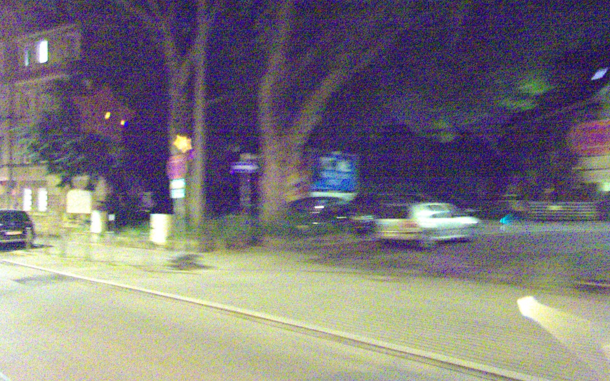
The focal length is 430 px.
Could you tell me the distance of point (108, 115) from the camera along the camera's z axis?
65.7 ft

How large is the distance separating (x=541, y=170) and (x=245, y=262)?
85.4 feet

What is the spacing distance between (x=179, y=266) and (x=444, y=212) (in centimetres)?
819

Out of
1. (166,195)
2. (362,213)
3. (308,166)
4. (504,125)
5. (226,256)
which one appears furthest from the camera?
(504,125)

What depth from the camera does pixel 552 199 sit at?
2856 centimetres

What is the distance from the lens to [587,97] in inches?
964

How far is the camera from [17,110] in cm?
2907

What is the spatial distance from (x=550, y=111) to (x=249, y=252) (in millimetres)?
24243

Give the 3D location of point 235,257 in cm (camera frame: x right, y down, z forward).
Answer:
(-208, 194, 1277)

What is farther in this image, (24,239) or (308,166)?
(308,166)

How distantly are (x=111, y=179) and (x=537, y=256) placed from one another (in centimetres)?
2069

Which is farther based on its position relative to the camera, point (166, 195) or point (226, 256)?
point (166, 195)

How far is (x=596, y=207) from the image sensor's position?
24317mm

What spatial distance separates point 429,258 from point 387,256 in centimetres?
118

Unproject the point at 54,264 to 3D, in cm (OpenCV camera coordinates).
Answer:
(-731, 211, 1250)

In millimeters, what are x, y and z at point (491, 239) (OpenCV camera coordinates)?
(6764, 1721, 15449)

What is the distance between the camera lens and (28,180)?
93.4 feet

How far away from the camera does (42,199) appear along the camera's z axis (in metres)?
28.2

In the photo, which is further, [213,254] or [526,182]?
[526,182]

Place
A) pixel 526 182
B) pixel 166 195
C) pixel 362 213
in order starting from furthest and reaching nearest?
1. pixel 526 182
2. pixel 166 195
3. pixel 362 213

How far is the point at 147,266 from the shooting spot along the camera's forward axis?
11344mm

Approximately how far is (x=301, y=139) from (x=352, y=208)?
3984 mm

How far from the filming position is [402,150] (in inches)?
1696
